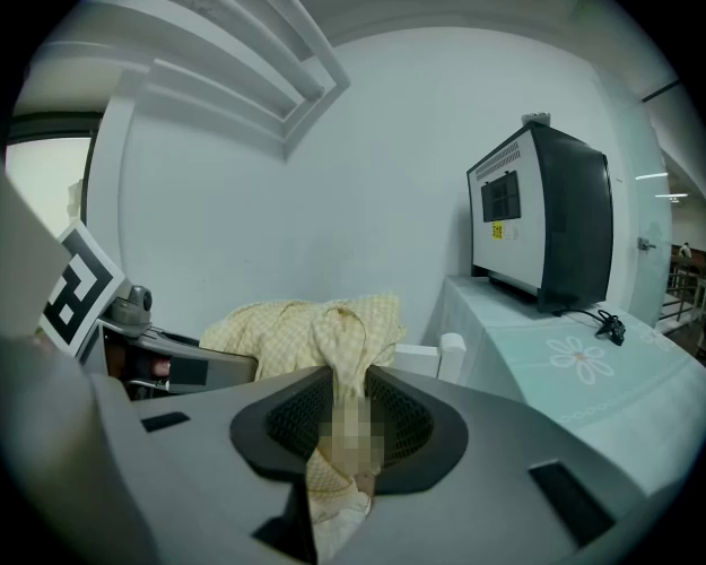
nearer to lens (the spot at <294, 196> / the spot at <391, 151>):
the spot at <391, 151>
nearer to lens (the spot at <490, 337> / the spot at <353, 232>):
the spot at <490, 337>
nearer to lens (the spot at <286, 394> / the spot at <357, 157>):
the spot at <286, 394>
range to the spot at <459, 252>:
78.6 cm
